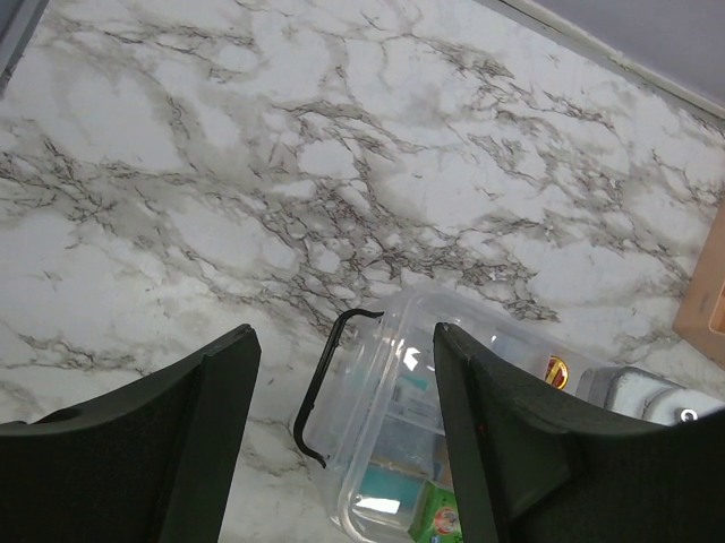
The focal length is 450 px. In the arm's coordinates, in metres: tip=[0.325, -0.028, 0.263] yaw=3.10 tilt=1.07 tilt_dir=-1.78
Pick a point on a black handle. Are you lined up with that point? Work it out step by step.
Black handle: at (308, 404)
Where the gripper would land if lowered vertically: (274, 347)
Offset right in the picture ≈ 0.019 m
Offset up in the picture ≈ -0.041 m
Picture right, in the arm's axes = (cos(yaw), sin(yaw)) = (cos(3.10), sin(3.10)) = (-0.999, 0.042)
Picture up, in the arm's axes = (-sin(yaw), cos(yaw)) = (-0.042, -0.999)
Move = offset right × picture right + offset up × picture up = 0.019 × (-0.999, 0.042) + (-0.041) × (-0.042, -0.999) = (-0.017, 0.042) m
Target = tip + move = (0.325, -0.028) + (-0.017, 0.042) = (0.308, 0.014) m
Distance to move = √((-0.017)² + 0.042²) = 0.045 m
Lined up (within 0.02 m)? 0.045 ≥ 0.02, so no
